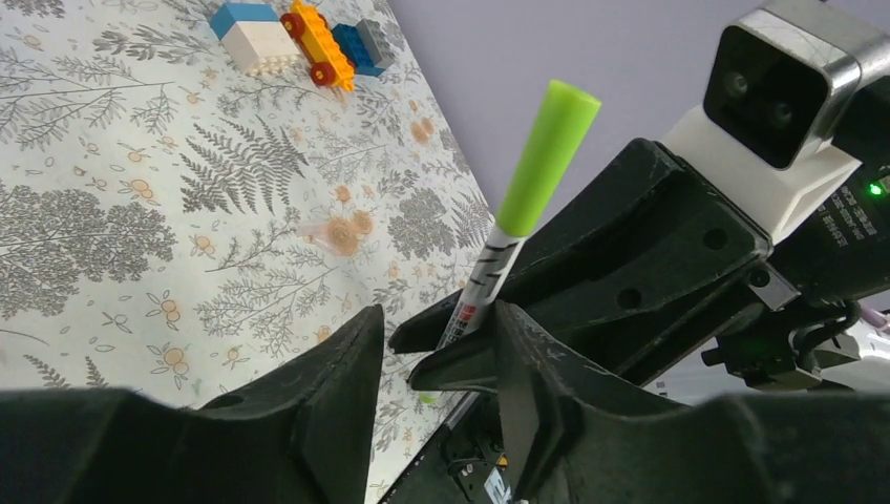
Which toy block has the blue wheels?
None; the wheels are red, on the yellow-orange toy piece.
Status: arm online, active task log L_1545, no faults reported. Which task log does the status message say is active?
L_1545
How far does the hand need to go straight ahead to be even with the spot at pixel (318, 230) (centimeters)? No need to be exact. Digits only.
24
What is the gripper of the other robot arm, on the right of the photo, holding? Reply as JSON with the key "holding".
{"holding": "white marker with a green cap"}
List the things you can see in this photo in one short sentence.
There is a green-capped marker, some toy blocks, a cloth printed with plants, a robot arm with a gripper and camera, and black gripper fingers in the foreground.
